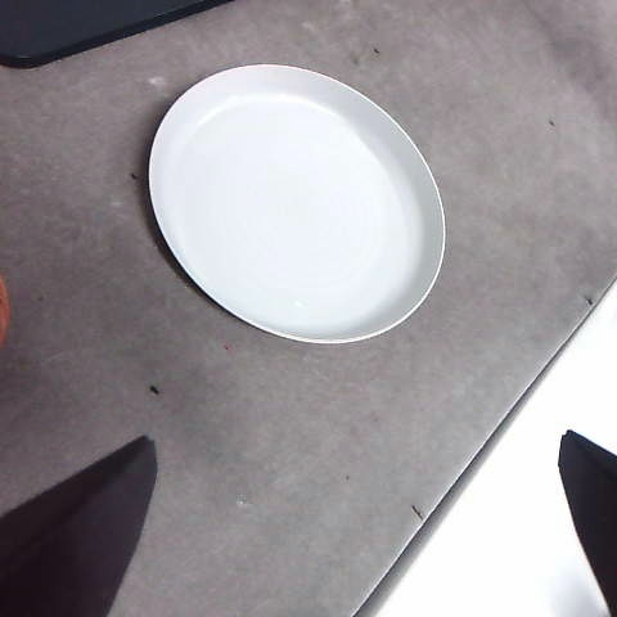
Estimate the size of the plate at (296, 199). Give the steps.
Actual size ≈ 18.6 cm
Edges: (186, 93), (408, 316)
Apparent size = √((408 - 186)² + (316 - 93)²) = 315 px
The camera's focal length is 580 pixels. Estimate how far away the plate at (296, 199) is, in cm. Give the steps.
Distance from the camera = focal length · actual size / apparent size = 580 · 18.6 / 315 = 34.2 cm
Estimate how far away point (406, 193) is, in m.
0.400
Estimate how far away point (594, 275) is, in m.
0.461
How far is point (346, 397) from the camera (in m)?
0.338
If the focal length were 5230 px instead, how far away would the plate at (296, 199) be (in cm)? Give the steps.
Distance from the camera = focal length · actual size / apparent size = 5230 · 18.6 / 315 = 308.8 cm
